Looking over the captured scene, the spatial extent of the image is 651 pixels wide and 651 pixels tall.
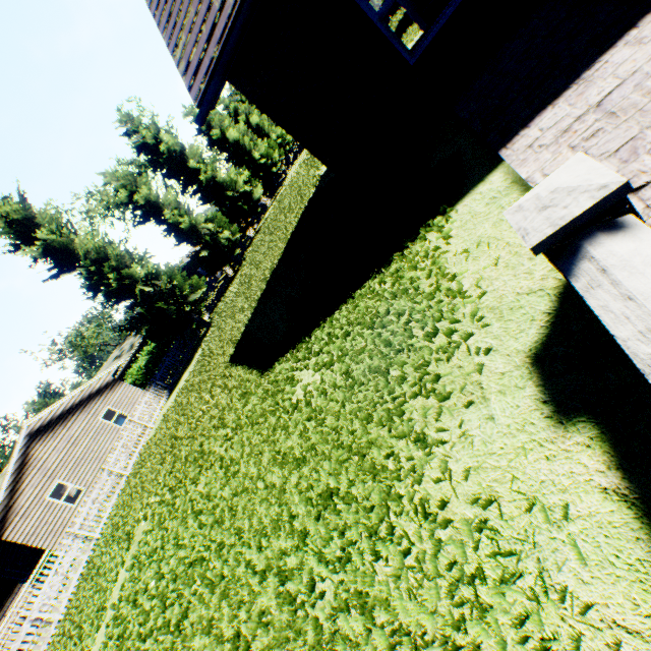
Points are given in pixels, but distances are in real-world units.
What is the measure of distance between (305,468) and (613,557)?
2.55 metres

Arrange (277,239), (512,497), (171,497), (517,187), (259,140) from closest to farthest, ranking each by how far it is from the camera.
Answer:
(512,497) → (517,187) → (171,497) → (277,239) → (259,140)

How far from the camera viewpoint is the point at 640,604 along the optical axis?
1313mm

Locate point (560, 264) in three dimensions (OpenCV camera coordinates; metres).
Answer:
(1.25, -0.32, 1.72)

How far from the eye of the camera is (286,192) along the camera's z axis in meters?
24.9

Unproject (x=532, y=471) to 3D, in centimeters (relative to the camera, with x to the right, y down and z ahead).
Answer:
(116, 82, 182)

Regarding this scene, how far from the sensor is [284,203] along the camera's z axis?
21781 millimetres

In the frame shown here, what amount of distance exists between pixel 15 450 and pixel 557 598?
83.1 feet

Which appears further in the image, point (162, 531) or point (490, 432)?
point (162, 531)

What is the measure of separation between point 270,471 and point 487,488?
2832 millimetres

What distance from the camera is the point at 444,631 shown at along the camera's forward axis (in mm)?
1777

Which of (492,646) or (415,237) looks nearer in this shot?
(492,646)

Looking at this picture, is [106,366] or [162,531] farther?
[106,366]

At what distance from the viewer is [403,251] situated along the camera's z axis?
4180 mm

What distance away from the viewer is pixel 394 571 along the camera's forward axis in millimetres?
2062

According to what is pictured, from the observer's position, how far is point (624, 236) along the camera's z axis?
4.87 feet

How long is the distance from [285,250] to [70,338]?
66394mm

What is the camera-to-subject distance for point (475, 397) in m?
2.30

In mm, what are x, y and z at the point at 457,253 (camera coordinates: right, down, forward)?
(1313, -715, 3244)

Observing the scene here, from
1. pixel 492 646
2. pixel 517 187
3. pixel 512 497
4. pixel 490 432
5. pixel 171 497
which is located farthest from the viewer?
pixel 171 497

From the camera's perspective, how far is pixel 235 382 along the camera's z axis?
7445 millimetres

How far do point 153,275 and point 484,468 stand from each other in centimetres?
1930

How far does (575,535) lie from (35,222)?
22.6m
